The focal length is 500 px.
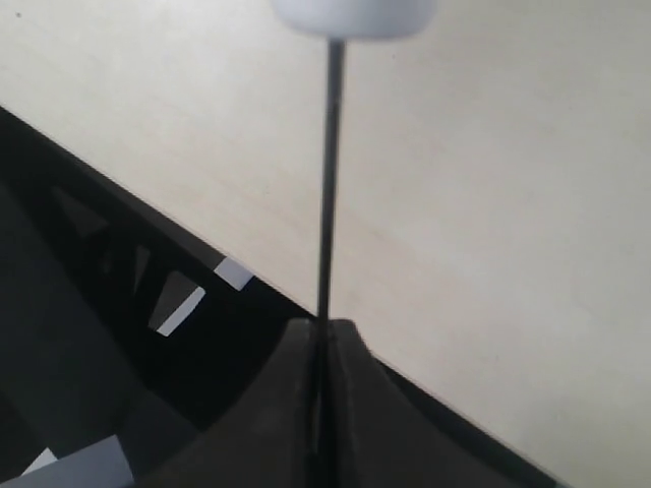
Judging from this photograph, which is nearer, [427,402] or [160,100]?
[427,402]

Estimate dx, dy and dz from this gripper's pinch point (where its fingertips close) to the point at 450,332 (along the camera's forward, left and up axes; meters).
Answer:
(0.052, -0.044, -0.006)

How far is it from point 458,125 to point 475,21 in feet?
0.103

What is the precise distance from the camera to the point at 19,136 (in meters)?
0.238

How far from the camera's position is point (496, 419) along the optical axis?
0.171 meters

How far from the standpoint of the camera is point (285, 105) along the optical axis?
182mm

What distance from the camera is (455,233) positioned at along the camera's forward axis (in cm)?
16.7

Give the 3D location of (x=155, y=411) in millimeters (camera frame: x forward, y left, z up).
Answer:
(339, 113, -126)

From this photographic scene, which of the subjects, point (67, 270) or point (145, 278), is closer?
point (67, 270)

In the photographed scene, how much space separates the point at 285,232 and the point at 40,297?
0.575ft

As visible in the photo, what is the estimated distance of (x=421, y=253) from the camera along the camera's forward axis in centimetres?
17.2

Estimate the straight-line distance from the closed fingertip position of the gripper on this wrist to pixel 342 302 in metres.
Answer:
0.066

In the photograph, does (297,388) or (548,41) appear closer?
(297,388)

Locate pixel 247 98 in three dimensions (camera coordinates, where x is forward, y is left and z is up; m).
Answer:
(0.187, 0.028, 0.047)

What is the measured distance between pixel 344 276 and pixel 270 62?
0.269ft

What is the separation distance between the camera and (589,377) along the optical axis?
0.158m

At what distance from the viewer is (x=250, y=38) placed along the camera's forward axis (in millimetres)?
183

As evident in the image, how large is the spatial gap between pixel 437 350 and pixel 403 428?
106 mm

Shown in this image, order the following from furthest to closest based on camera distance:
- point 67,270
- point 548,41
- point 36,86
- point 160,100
point 67,270 > point 36,86 > point 160,100 > point 548,41

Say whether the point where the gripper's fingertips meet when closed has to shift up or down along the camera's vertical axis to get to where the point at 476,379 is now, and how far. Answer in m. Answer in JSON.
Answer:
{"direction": "down", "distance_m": 0.021}

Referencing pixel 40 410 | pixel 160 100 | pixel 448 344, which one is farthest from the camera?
pixel 40 410

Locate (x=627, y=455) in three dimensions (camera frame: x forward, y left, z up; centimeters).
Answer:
(15.7, -9.4, -7.3)

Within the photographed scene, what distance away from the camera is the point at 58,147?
0.246m

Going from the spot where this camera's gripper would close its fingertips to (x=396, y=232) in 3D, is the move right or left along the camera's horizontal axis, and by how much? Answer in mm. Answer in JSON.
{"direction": "right", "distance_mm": 26}

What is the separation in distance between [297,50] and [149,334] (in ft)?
0.802

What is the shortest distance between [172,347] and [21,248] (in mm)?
128

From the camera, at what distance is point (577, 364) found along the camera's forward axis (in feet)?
0.521
